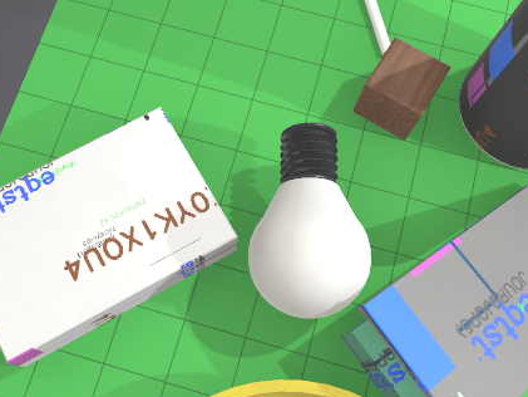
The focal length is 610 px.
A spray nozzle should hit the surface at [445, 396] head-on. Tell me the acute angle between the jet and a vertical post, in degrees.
19 degrees
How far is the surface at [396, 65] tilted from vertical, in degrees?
90 degrees
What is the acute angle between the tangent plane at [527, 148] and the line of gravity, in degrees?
0 degrees
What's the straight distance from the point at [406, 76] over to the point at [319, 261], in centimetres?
10.6cm
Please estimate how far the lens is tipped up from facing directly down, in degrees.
19 degrees
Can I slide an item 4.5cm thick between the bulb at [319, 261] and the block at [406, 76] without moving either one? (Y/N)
N
